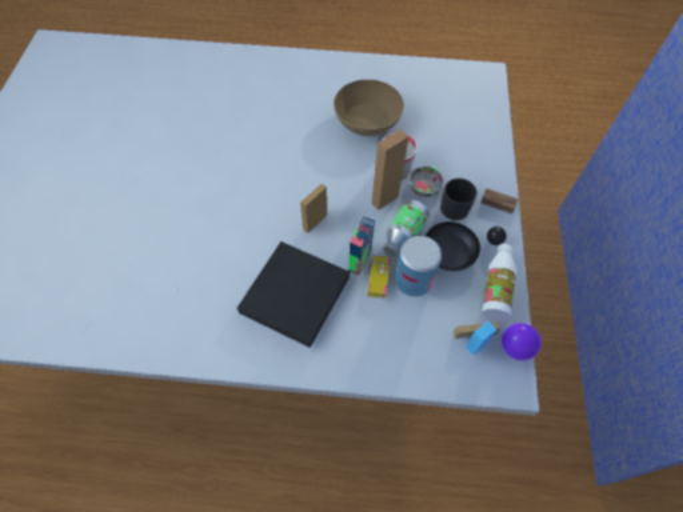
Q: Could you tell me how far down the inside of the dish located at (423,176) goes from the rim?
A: 15 millimeters
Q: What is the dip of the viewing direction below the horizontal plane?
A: 60 degrees
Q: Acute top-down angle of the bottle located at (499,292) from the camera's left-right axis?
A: 74 degrees
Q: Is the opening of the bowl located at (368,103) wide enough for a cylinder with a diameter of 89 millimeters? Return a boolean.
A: true
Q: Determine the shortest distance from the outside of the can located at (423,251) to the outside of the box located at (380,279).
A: 13 millimeters
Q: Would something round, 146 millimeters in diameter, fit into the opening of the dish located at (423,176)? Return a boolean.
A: false
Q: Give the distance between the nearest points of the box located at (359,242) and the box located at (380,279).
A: 10 millimeters
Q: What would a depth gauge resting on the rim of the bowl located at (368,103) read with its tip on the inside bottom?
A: 49 millimeters
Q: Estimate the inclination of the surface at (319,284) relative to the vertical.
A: 90 degrees
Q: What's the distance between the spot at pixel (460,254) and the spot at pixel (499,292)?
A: 130 millimeters
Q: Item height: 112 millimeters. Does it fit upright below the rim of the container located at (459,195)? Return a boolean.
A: false
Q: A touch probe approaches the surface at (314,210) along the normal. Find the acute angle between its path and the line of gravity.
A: 90 degrees
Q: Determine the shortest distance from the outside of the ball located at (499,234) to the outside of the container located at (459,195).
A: 56 millimeters
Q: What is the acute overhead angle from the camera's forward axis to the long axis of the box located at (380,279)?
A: 8 degrees
